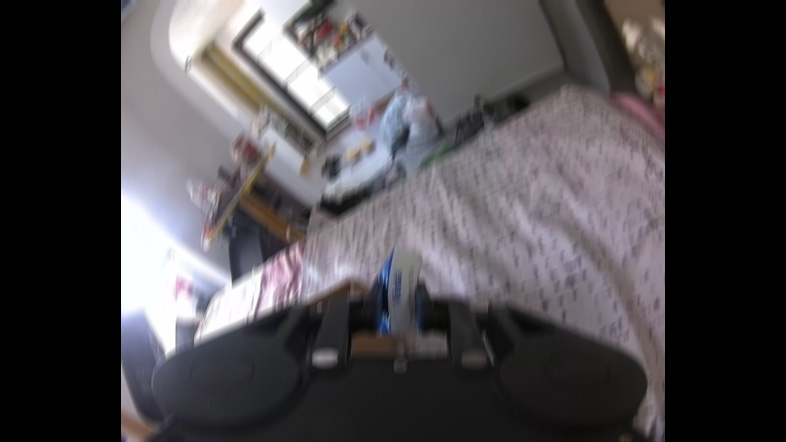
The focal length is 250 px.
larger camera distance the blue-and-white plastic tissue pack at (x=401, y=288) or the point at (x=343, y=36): the point at (x=343, y=36)
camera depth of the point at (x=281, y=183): 1.65 m
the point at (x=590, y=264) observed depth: 0.24 m
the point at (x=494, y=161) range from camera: 0.45 m
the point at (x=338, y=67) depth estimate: 2.11 m
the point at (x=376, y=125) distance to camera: 2.24 m
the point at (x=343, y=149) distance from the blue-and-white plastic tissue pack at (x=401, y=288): 2.51 m
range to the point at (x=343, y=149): 2.44 m
